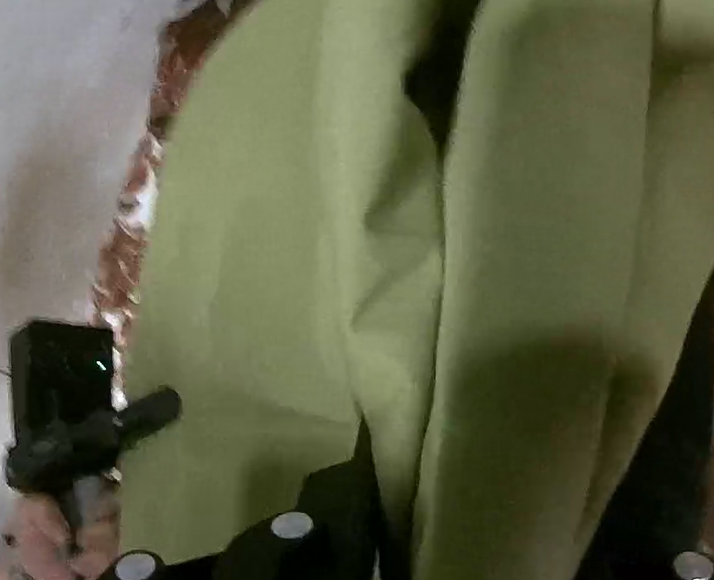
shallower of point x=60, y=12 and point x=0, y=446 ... point x=60, y=12
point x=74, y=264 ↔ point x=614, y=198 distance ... 113.3 cm
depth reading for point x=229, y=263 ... 19.2 cm
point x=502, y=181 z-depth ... 7.6 cm
